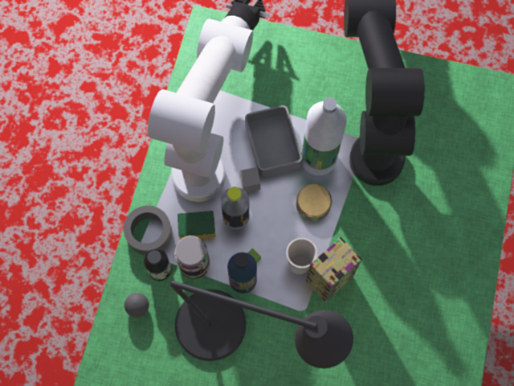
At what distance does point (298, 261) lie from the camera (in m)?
1.877

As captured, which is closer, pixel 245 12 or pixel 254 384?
pixel 254 384

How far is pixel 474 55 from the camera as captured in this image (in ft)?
9.760

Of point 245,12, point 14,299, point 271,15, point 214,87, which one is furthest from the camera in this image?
point 271,15

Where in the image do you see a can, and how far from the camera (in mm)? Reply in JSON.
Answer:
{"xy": [313, 202], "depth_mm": 1894}

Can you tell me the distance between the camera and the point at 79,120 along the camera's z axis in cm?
288.1

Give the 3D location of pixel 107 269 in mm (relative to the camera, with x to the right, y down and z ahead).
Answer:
(-509, 260, 2696)

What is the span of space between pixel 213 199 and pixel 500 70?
1.514 meters

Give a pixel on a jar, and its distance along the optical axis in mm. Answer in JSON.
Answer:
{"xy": [192, 257], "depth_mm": 1756}

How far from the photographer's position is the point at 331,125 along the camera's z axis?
1.712 m

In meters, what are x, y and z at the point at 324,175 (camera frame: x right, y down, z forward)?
(0.167, -0.042, 1.954)

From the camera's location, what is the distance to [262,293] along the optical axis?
185.5cm

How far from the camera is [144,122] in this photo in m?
2.879

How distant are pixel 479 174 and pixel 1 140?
1.725 metres

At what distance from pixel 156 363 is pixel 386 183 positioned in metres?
0.695

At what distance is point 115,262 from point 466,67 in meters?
1.020

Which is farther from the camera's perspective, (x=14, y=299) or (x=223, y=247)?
(x=14, y=299)

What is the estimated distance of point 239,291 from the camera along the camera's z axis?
6.031 ft

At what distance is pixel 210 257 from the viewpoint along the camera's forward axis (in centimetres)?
188.4
